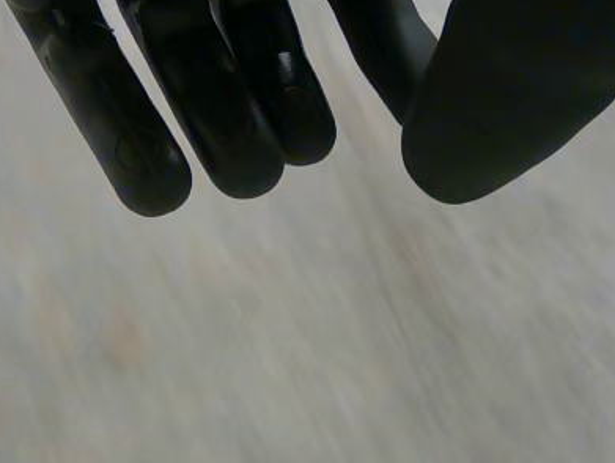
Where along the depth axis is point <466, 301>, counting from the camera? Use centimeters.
61.4 centimeters
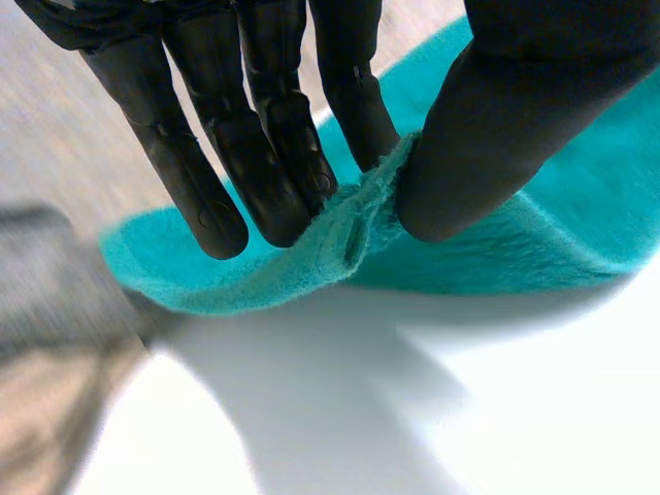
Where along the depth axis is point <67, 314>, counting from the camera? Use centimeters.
24.6 centimeters
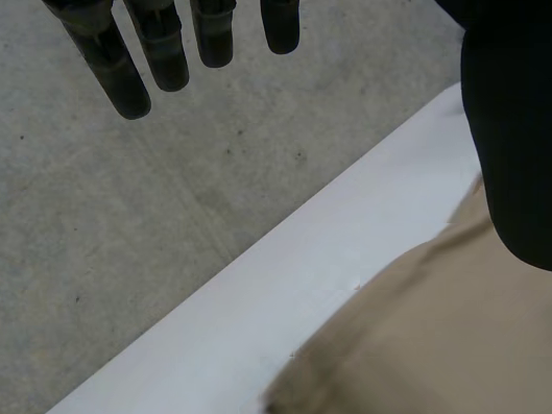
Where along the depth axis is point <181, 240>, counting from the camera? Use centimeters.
64.8 centimeters
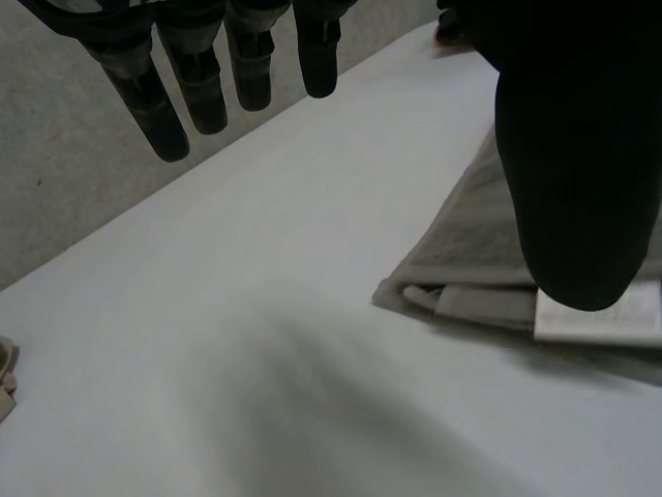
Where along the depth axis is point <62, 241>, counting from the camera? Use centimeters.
61.7 centimeters
